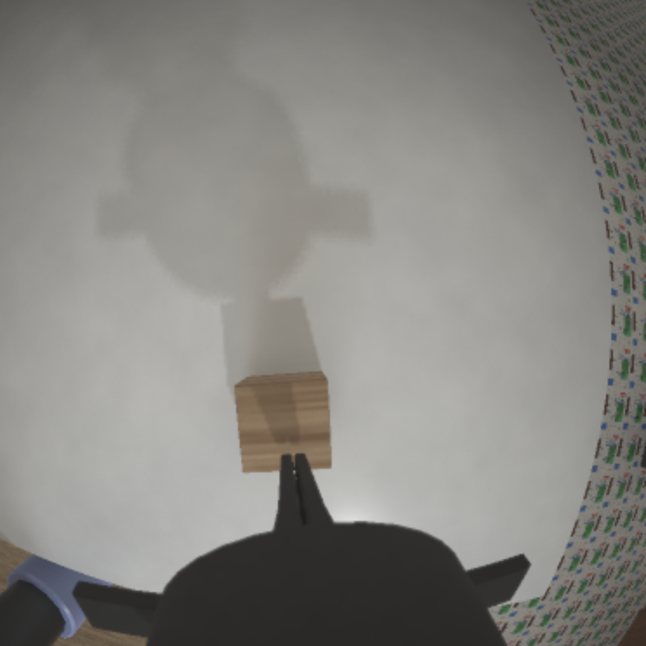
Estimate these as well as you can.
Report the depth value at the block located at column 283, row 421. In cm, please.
15.9 cm
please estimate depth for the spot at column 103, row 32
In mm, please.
213 mm
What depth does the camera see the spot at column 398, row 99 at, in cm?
22.2 cm
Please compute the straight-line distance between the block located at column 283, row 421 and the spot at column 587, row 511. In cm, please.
147.1 cm
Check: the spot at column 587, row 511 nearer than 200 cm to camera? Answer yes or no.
yes
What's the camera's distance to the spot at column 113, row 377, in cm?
19.7 cm
